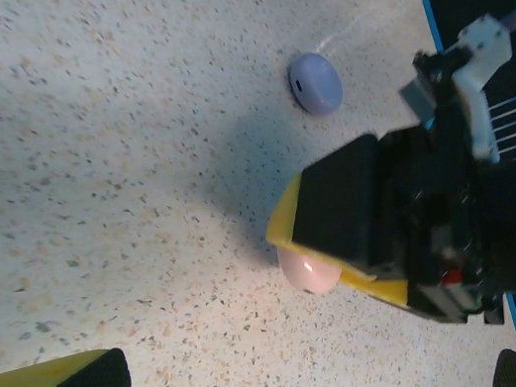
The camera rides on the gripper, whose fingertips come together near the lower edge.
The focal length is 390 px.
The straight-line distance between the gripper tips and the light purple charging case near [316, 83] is 0.242 meters.
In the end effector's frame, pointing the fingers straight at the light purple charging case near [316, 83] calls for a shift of 0.002 meters to the right and 0.040 meters up.
